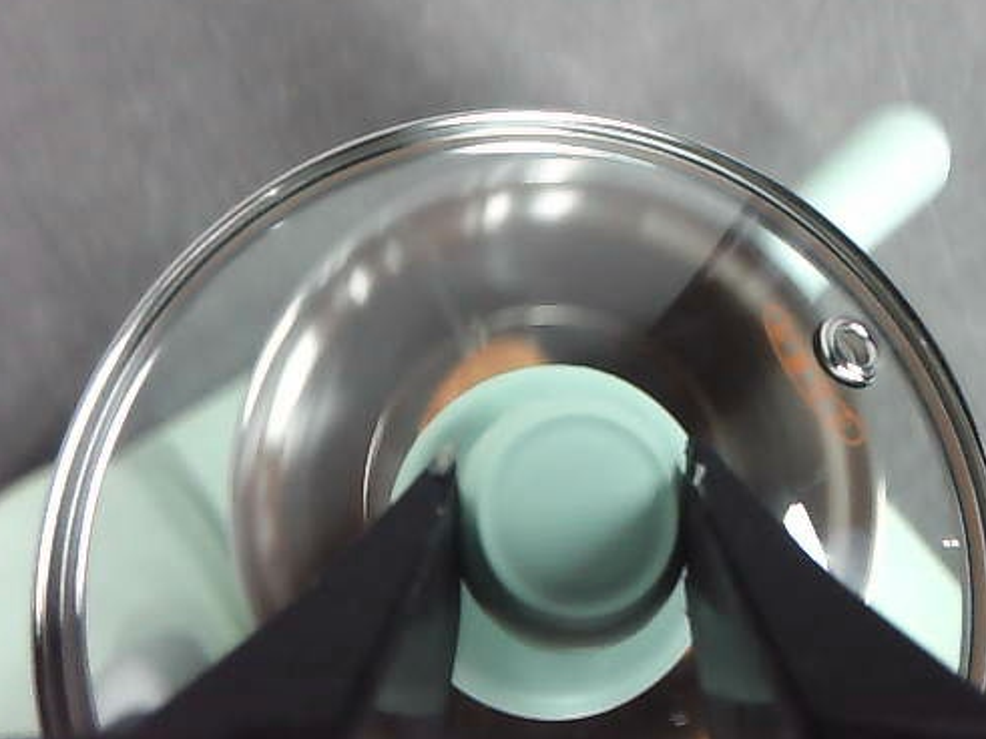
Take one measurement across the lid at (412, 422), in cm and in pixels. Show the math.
True span ≈ 15.2 cm
Endpoints: (75, 418), (973, 430)
Span in the image = √((973 - 75)² + (430 - 418)²) = 898 px
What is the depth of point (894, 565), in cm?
24.6
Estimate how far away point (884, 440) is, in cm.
16.7
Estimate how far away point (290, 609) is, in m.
0.083
